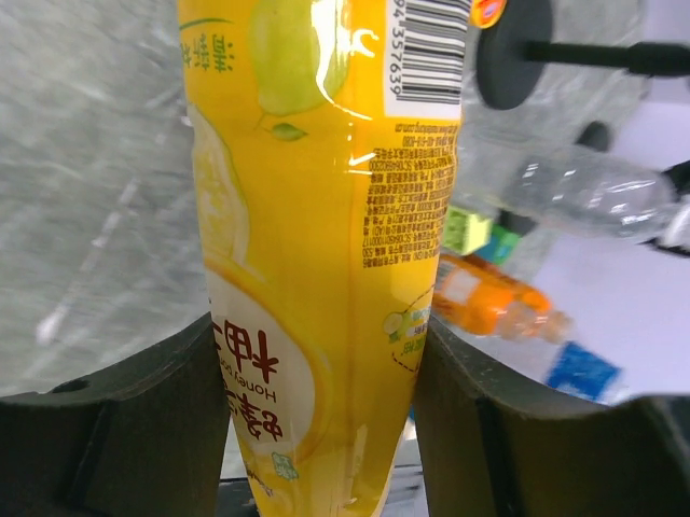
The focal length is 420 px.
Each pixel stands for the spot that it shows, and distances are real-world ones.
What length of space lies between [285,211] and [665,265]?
71.6 centimetres

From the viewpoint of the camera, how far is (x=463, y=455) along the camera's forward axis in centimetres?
7.5

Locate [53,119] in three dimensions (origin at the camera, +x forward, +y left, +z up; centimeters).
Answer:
(19.8, 13.8, 6.8)

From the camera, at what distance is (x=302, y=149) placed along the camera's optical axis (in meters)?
0.07

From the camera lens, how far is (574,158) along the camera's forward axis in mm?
315

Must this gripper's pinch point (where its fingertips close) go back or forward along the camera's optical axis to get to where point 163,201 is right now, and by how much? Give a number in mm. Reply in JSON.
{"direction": "forward", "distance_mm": 99}

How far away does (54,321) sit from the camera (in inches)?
9.26

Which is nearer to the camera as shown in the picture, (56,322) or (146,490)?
(146,490)

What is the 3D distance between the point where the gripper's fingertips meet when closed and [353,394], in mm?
50

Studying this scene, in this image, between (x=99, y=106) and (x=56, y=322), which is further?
(x=56, y=322)

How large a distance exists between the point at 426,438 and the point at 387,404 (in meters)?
0.01

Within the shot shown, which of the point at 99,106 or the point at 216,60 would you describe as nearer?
the point at 216,60

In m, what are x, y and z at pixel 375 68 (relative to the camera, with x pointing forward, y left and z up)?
(0.072, -0.005, 0.033)

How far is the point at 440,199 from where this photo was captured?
0.09 m

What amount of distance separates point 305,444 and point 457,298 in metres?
0.34

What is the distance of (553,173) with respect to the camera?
0.32 metres

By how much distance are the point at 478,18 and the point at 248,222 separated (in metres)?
0.31

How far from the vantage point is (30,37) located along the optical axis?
0.18 meters

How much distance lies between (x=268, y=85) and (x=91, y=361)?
25.4 cm

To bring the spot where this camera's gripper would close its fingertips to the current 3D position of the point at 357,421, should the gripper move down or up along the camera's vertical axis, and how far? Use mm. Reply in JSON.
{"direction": "down", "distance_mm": 23}

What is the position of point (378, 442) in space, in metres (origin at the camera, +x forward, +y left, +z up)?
(0.117, -0.010, -0.050)

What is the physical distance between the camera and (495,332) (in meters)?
0.42

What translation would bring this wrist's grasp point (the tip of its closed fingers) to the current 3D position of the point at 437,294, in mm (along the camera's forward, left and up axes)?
(293, -104, -17)

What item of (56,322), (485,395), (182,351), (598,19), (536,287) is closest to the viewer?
(485,395)

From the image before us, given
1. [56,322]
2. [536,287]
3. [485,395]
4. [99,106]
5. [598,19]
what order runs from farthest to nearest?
[536,287], [598,19], [56,322], [99,106], [485,395]

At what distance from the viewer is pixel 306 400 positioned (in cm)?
10.1

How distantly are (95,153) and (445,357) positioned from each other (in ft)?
0.68
